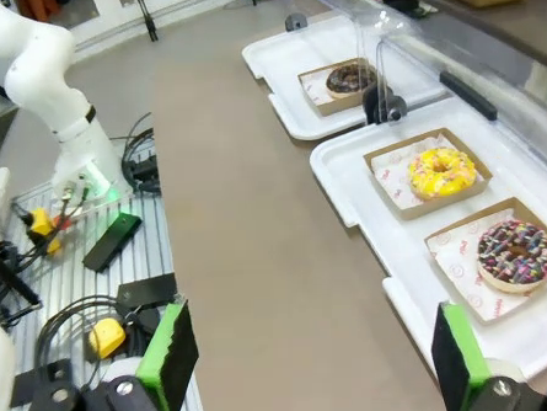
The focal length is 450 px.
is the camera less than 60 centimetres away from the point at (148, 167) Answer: No
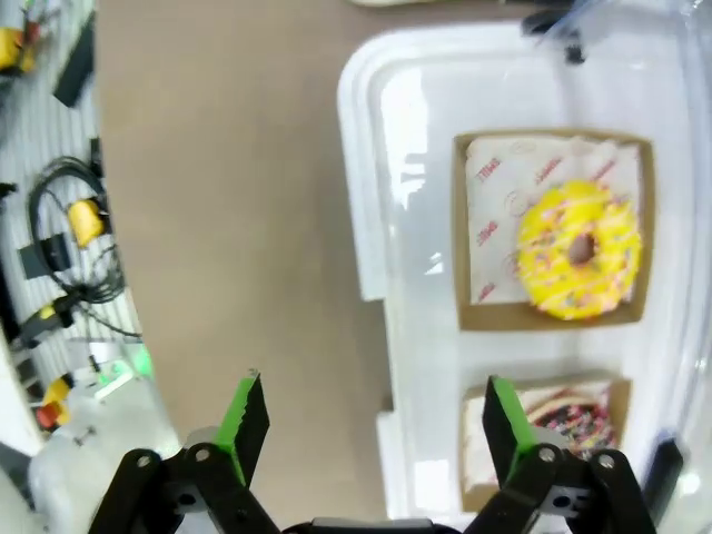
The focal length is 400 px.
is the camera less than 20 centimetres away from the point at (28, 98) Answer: No
